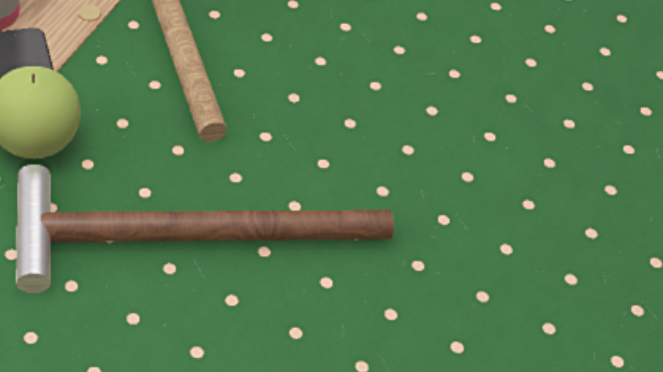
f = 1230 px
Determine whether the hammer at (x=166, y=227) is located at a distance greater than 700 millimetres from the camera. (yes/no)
Yes.
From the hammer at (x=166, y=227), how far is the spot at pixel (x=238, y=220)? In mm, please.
58 millimetres.
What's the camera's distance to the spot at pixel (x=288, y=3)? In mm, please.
1212 millimetres.
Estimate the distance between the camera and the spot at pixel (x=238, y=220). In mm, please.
997 millimetres.
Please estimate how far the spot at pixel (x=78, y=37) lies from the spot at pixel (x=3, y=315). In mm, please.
314 millimetres.
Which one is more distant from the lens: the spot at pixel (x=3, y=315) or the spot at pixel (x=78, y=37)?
The spot at pixel (x=78, y=37).
